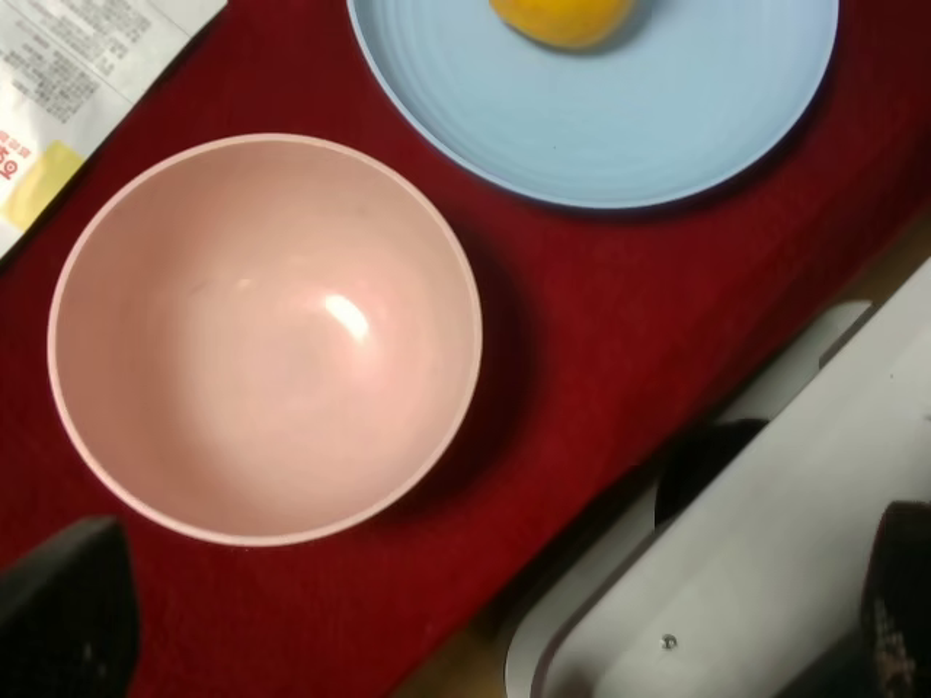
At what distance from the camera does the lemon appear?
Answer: 38.9 centimeters
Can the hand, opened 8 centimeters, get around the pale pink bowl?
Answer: no
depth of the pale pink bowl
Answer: 37.3 centimeters
